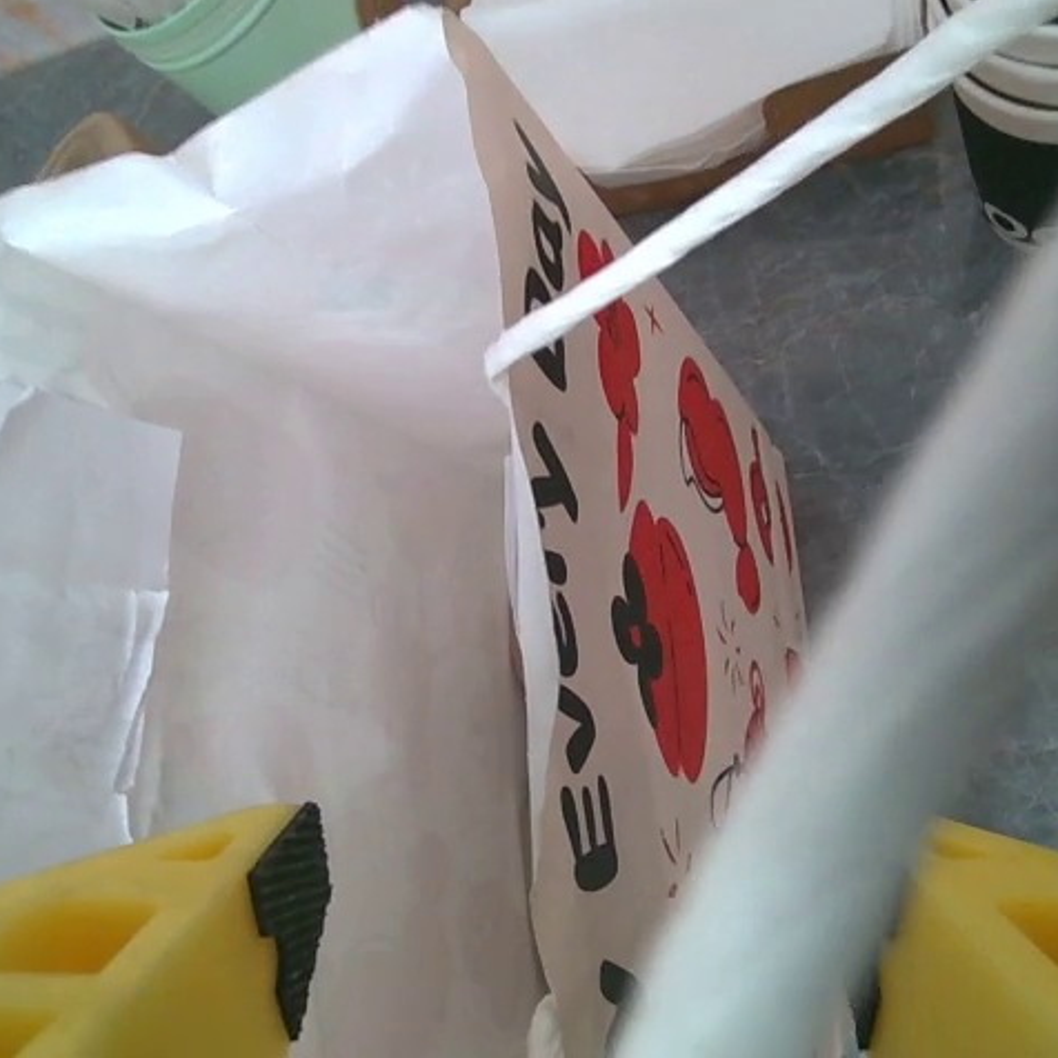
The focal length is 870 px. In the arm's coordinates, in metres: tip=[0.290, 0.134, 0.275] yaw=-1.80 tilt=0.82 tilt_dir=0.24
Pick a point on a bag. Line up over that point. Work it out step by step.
Bag: at (283, 296)
Going straight down, the gripper lands at: (886, 770)
Offset right in the picture ≈ -0.088 m
Offset up in the picture ≈ 0.106 m
Picture right, in the arm's axes = (cos(yaw), sin(yaw)) = (cos(-1.80), sin(-1.80)) = (-0.227, -0.974)
Picture up, in the arm's axes = (-sin(yaw), cos(yaw)) = (0.974, -0.227)
Move = offset right × picture right + offset up × picture up = -0.088 × (-0.227, -0.974) + 0.106 × (0.974, -0.227) = (0.123, 0.062) m
New position = tip + move = (0.290, 0.134) + (0.123, 0.062) = (0.413, 0.196) m
Length of the move = √(0.123² + 0.062²) = 0.138 m
Lined up before moving (within 0.02 m)? 0.138 ≥ 0.02, so no
